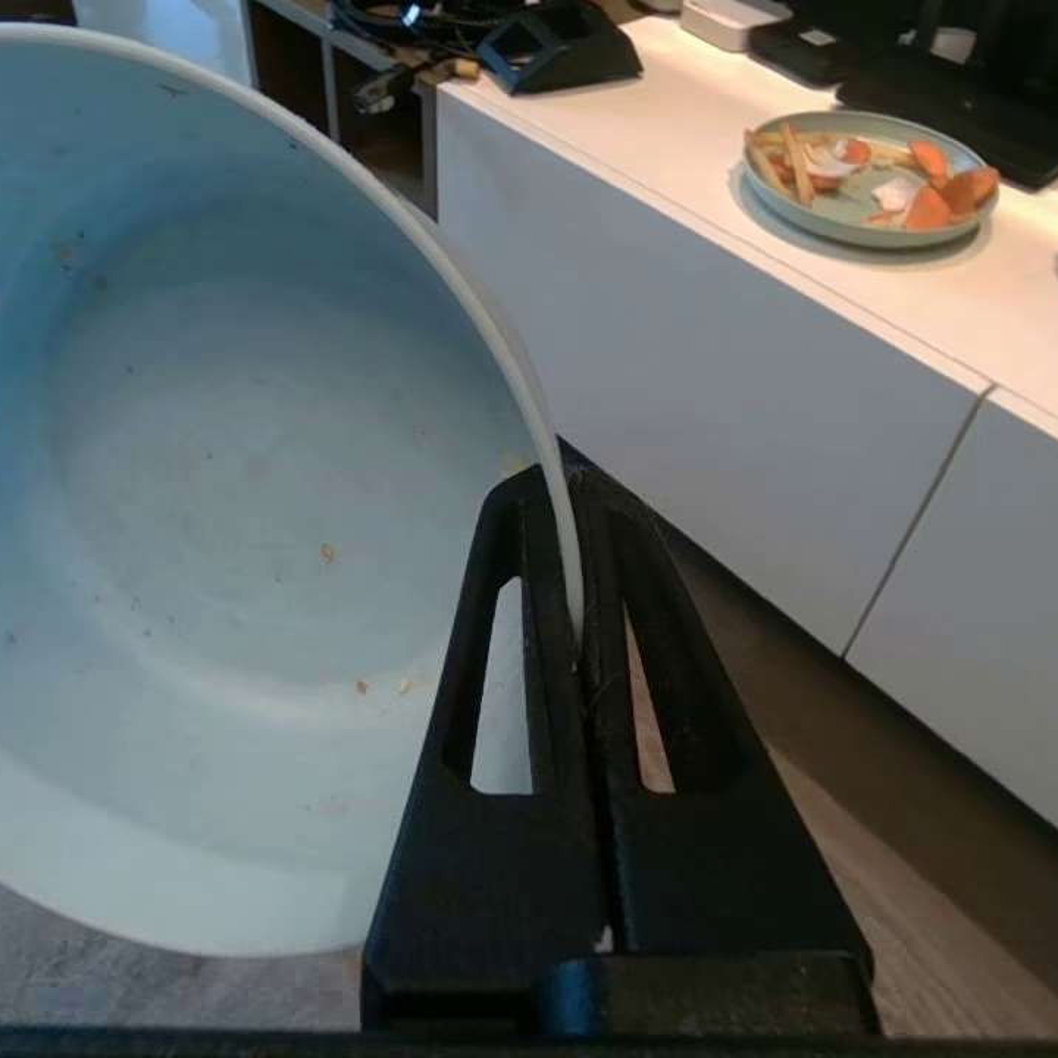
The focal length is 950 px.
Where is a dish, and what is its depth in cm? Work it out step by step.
Position in the image: (891, 188)
Opposite edges: (746, 162), (996, 198)
Apparent span = sqrt((996 - 746)^2 + (198 - 162)^2) = 253 px
Actual span ≈ 19.4 cm
Depth = focal length * actual span / apparent span = 950 * 19.4 / 253 = 72.8 cm
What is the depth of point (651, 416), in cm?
88.9
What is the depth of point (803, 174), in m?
0.767
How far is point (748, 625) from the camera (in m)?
0.995
